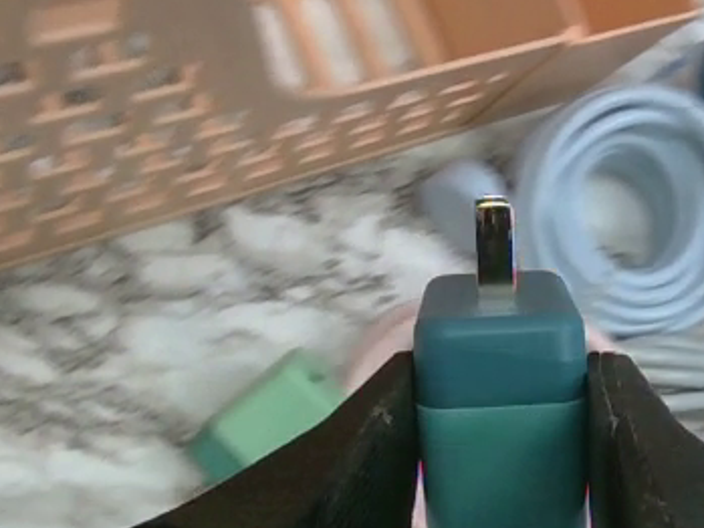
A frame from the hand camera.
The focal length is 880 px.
In the real scene, the surface at (434,178) and the surface at (448,400) are separated by twenty-one centimetres, point to point.
Between the surface at (448,400) and the surface at (434,178), the one closer to the camera is the surface at (448,400).
Measured from the camera, the surface at (650,111) is thirty-three centimetres away.
